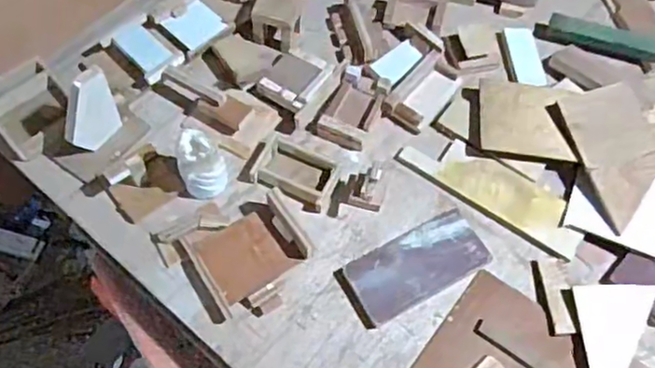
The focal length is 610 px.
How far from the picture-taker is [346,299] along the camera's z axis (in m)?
0.836

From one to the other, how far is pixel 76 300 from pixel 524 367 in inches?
46.74

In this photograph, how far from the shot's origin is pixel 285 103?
96.3 cm

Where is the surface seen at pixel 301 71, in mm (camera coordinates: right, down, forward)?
(-41, -180, 982)

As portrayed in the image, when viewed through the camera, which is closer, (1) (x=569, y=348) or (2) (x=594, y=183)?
(1) (x=569, y=348)

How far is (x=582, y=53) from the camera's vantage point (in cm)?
105.2

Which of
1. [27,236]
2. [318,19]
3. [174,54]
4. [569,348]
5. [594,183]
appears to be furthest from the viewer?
[27,236]

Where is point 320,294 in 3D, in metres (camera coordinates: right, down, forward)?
(-0.010, 0.150, 0.834)

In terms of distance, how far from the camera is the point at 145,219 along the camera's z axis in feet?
2.877

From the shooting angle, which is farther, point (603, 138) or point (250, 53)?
point (250, 53)

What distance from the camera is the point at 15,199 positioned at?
5.353 feet

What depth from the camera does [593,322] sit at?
0.800m

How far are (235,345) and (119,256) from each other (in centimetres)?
21.7

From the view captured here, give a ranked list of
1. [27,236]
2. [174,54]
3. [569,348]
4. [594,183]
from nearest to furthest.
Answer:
[569,348] → [594,183] → [174,54] → [27,236]

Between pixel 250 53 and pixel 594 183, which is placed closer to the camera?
pixel 594 183

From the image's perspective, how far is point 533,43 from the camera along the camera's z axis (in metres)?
1.057

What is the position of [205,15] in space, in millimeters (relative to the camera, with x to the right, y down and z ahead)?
(-205, -284, 1032)

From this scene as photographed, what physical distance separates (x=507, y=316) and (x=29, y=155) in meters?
0.724

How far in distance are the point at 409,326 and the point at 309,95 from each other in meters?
0.375

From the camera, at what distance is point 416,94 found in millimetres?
970

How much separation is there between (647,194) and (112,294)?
0.798 meters

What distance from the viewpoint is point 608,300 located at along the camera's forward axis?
811mm

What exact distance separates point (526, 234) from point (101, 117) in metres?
0.629
